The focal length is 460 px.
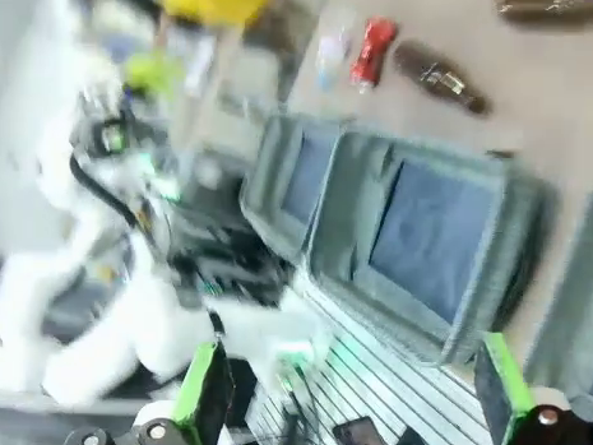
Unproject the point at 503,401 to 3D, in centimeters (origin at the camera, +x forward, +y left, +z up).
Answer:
(10.4, -5.2, -4.6)

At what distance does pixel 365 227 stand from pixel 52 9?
500.4cm

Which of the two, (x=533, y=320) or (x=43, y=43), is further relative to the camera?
(x=43, y=43)

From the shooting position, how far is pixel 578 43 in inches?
16.97

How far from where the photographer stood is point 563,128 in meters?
0.44

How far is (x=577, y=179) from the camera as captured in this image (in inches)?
16.25

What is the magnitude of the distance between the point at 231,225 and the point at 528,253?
2001mm

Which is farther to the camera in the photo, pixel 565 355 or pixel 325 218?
pixel 325 218

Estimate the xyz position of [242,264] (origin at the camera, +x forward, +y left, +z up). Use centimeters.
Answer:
(223.8, 26.2, -20.3)

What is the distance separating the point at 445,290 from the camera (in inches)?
20.98

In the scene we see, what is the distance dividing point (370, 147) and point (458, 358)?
0.32m

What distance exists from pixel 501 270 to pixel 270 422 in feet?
2.63

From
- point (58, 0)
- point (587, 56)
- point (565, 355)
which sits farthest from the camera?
point (58, 0)

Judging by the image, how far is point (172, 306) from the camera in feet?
2.79

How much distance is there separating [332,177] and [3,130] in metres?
5.04

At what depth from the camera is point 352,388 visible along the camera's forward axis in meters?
0.86

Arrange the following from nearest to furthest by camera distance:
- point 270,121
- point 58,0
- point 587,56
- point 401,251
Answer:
point 587,56, point 401,251, point 270,121, point 58,0

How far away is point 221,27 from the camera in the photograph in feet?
7.91

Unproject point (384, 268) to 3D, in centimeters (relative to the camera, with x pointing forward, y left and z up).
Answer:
(63.4, -12.2, -6.4)

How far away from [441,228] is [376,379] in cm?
37.5

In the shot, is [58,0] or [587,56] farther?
[58,0]

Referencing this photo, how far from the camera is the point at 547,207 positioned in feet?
1.44

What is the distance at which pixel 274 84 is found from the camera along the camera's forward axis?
8.606 ft
